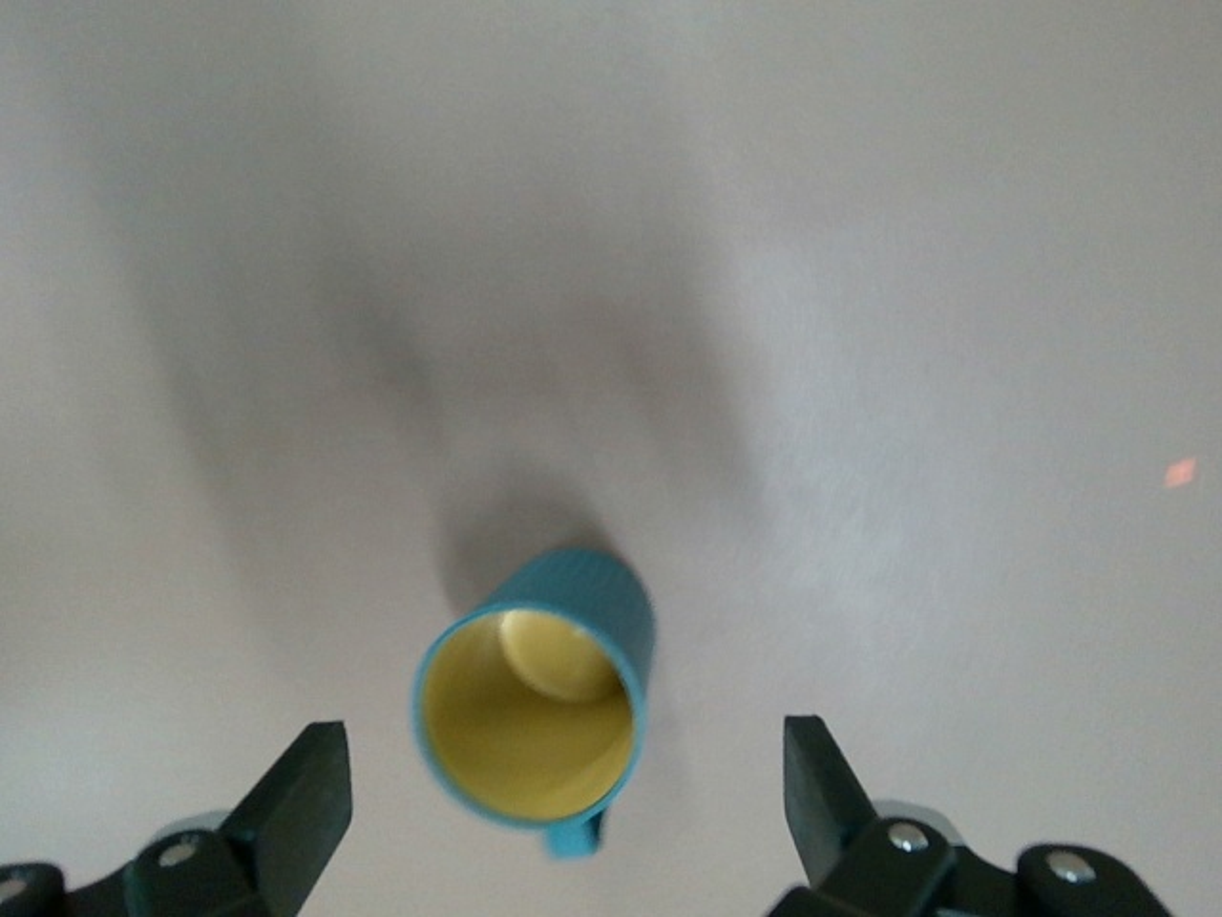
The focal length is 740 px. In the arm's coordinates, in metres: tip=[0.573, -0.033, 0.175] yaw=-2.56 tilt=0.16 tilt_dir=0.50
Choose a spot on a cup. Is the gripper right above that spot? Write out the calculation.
Cup: at (543, 711)
Going straight down, the gripper lands at: (647, 553)
Gap right in the image ~ -0.043 m
Gap up in the image ~ -0.065 m
Image right, in the arm's axes = (cos(yaw), sin(yaw)) = (cos(-2.56), sin(-2.56)) = (-0.836, -0.549)
Image up, in the arm's axes = (-sin(yaw), cos(yaw)) = (0.549, -0.836)
Move = gap right * image right + gap up * image up = -0.043 * (-0.836, -0.549) + (-0.065) * (0.549, -0.836) = (0.000, 0.078) m
New position = tip + move = (0.573, -0.033) + (0.000, 0.078) = (0.573, 0.045) m
Length of the move = sqrt(0.000**2 + 0.078**2) = 0.078 m
Lined up (within 0.02 m)? 0.078 >= 0.02, so no
